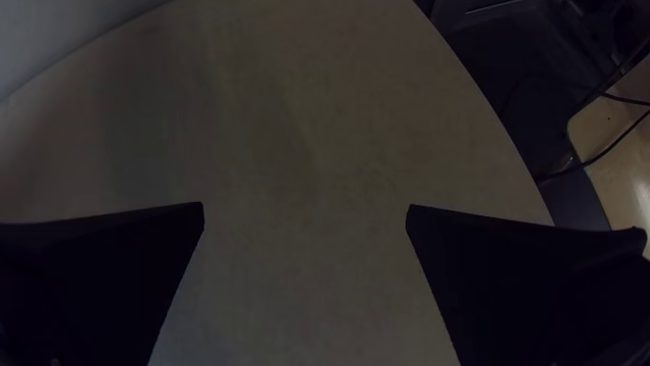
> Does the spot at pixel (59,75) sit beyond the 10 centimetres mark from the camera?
yep
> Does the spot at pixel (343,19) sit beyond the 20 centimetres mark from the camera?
yep
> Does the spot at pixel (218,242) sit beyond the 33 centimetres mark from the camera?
nope
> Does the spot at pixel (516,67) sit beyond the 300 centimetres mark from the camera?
nope
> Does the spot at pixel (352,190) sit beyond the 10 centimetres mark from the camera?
yep
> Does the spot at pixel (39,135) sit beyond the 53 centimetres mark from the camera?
nope
